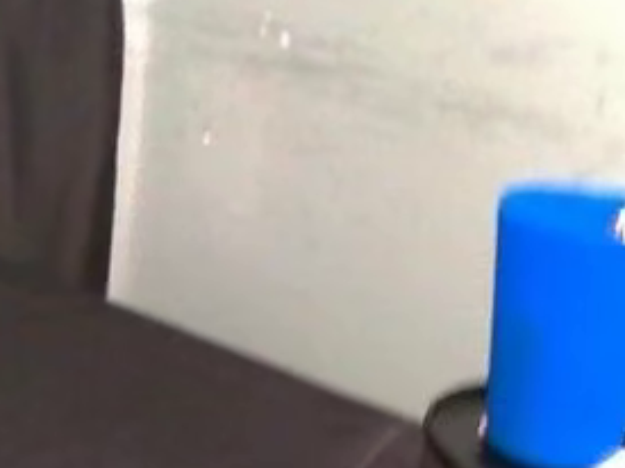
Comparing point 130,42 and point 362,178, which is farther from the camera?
point 130,42

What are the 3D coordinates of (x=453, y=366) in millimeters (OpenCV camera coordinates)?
(133, 127, 853)

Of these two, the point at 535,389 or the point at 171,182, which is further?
the point at 171,182

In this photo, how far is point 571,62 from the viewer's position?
2.472 ft

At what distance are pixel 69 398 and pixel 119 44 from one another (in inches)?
21.97

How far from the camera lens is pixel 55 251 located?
0.975 meters

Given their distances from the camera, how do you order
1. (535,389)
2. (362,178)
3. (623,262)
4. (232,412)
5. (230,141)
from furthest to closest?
(230,141) → (362,178) → (232,412) → (535,389) → (623,262)

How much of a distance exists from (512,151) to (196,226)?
1.217 ft

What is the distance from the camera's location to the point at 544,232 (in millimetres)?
262

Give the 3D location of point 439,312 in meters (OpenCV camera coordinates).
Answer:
(0.119, 0.075, 0.852)

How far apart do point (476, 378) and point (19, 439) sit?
49.8cm

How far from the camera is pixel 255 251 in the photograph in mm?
959

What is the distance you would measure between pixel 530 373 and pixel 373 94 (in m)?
0.600

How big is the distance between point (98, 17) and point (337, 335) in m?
0.411

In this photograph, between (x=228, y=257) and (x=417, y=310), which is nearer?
(x=417, y=310)

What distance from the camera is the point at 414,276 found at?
86.1 cm

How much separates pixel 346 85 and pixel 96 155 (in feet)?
0.943

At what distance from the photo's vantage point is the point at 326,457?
47.5cm

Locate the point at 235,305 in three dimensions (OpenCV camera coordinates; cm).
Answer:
(-8.6, 8.0, 98.7)

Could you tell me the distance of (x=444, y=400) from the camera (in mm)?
324

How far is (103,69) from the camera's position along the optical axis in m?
0.954

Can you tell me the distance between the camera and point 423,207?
0.843 meters

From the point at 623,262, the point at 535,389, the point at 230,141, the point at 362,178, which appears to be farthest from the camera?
the point at 230,141
